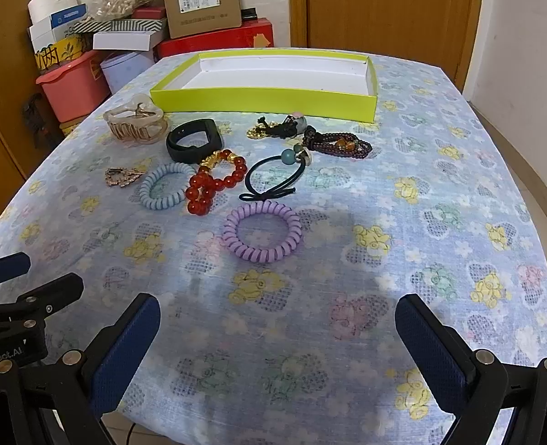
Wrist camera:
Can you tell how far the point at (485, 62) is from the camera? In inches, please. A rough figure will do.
about 37 in
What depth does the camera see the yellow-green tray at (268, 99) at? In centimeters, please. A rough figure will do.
about 29 cm
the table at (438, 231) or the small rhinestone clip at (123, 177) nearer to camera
the table
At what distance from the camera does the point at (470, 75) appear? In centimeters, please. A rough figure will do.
about 104 cm
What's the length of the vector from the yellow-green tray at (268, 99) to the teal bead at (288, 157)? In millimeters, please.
about 98 mm
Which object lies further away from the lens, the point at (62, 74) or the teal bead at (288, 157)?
the point at (62, 74)
